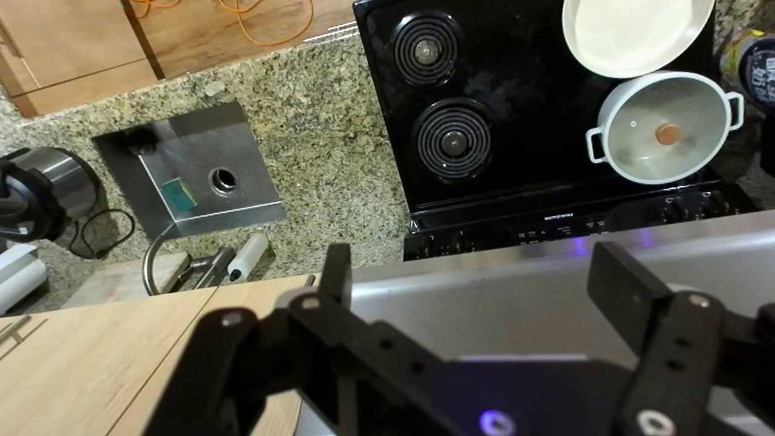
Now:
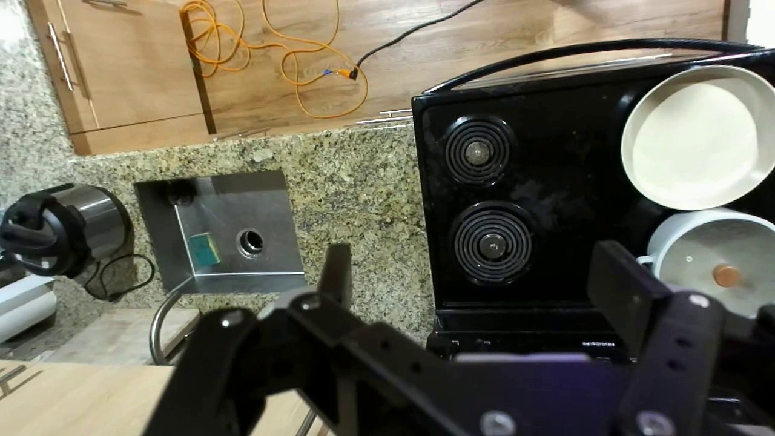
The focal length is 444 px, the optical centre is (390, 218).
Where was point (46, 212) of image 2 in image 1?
[9, 178]
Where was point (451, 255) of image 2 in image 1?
[416, 159]
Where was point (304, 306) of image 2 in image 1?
on the gripper
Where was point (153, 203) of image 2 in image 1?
[116, 156]
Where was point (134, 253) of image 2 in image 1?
[110, 208]
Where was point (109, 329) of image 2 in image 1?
[103, 283]
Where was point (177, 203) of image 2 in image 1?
[140, 153]
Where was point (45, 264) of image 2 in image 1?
[23, 230]
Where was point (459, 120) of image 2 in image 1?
[403, 20]
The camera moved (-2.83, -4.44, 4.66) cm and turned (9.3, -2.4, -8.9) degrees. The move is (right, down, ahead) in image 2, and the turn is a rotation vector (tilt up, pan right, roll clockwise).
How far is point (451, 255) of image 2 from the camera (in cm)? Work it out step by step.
Match in image 1: (416, 159)
Lens distortion: small
Without the rotation = (416, 159) rotated by (-9.3, 2.4, 8.9) degrees = (438, 237)
Shift in y = 237 - 255 = -18 px
Pixels from centre = 237 - 218 = 19 px
Depth = (focal length * move down - pixels from centre * move ahead) / shift = (444 * (-4.44) - 19 * 4.66) / (-18) = (-1971.36 - 88.54) / (-18) = -2059.9 / (-18) = 114.4 cm
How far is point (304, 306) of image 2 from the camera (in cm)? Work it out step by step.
Match in image 1: it moves with the camera, so can't triangulate
Depth by eye: about 11.3 cm
